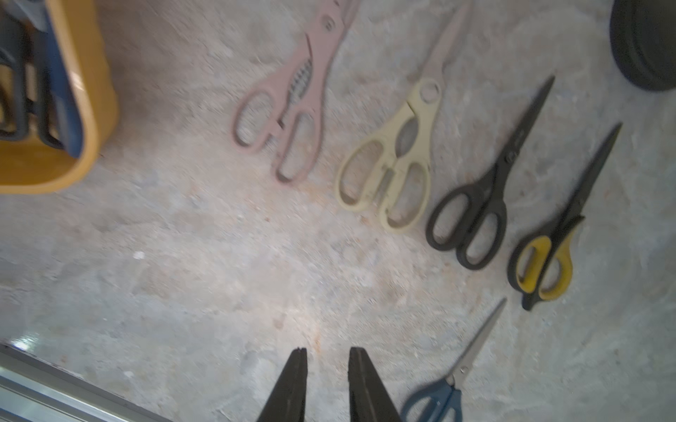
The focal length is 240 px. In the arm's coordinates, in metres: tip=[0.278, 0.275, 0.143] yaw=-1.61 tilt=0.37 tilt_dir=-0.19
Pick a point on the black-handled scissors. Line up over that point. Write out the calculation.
Black-handled scissors: at (484, 192)
Spot straight below the gripper: (323, 263)
Offset right in the picture ≈ 0.151 m
Offset up in the picture ≈ 0.064 m
Picture right, in the arm's axes = (cos(yaw), sin(yaw)) = (cos(-1.61), sin(-1.61)) = (-0.039, -0.999)
Picture up, in the arm's axes = (-sin(yaw), cos(yaw)) = (0.999, -0.039)
Move = offset right × picture right + offset up × picture up = 0.151 × (-0.039, -0.999) + 0.064 × (0.999, -0.039) = (0.058, -0.153) m
Target = tip + move = (0.278, 0.275) + (0.058, -0.153) = (0.336, 0.122) m
Length of the move = √(0.058² + (-0.153)²) = 0.164 m
Lined up before the move (within 0.02 m)? 0.164 ≥ 0.02, so no
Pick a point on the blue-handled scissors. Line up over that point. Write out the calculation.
Blue-handled scissors: at (442, 391)
Spot straight below the gripper: (323, 263)
Offset right in the picture ≈ 0.124 m
Offset up in the picture ≈ -0.125 m
Picture right, in the arm's axes = (cos(yaw), sin(yaw)) = (cos(-1.61), sin(-1.61)) = (-0.039, -0.999)
Picture up, in the arm's axes = (-sin(yaw), cos(yaw)) = (0.999, -0.039)
Move = offset right × picture right + offset up × picture up = 0.124 × (-0.039, -0.999) + (-0.125) × (0.999, -0.039) = (-0.130, -0.119) m
Target = tip + move = (0.278, 0.275) + (-0.130, -0.119) = (0.148, 0.156) m
Length of the move = √((-0.130)² + (-0.119)²) = 0.176 m
Lined up before the move (within 0.02 m)? 0.176 ≥ 0.02, so no
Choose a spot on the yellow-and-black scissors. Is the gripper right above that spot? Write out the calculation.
Yellow-and-black scissors: at (548, 242)
Spot straight below the gripper: (323, 263)
Offset right in the picture ≈ 0.213 m
Offset up in the picture ≈ 0.021 m
Picture right, in the arm's axes = (cos(yaw), sin(yaw)) = (cos(-1.61), sin(-1.61)) = (-0.039, -0.999)
Picture up, in the arm's axes = (-sin(yaw), cos(yaw)) = (0.999, -0.039)
Move = offset right × picture right + offset up × picture up = 0.213 × (-0.039, -0.999) + 0.021 × (0.999, -0.039) = (0.013, -0.214) m
Target = tip + move = (0.278, 0.275) + (0.013, -0.214) = (0.291, 0.061) m
Length of the move = √(0.013² + (-0.214)²) = 0.214 m
Lined up (within 0.02 m)? 0.214 ≥ 0.02, so no
